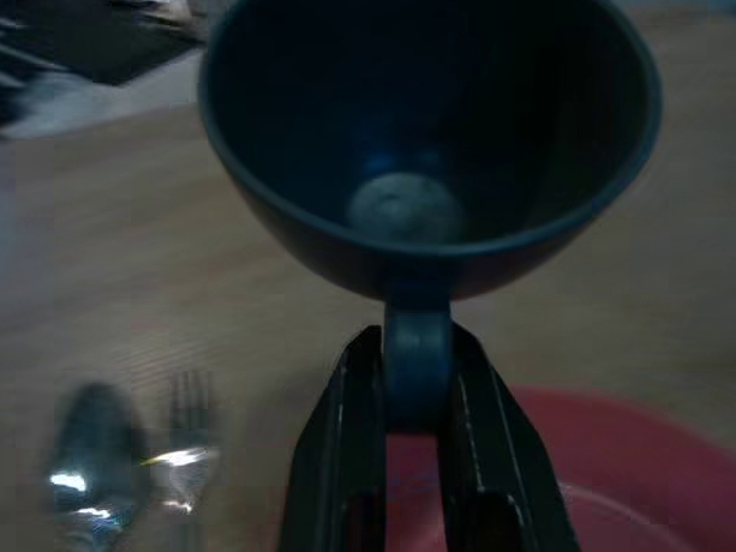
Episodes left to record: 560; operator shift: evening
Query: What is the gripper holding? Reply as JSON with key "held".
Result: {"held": "dark cup"}
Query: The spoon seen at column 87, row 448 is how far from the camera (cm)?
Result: 20.7 centimetres
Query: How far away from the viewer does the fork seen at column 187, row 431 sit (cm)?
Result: 21.1 centimetres
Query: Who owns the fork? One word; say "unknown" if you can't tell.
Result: Unknown
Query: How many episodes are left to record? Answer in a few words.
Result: 560 episodes
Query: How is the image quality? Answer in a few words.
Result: Dim and blurry
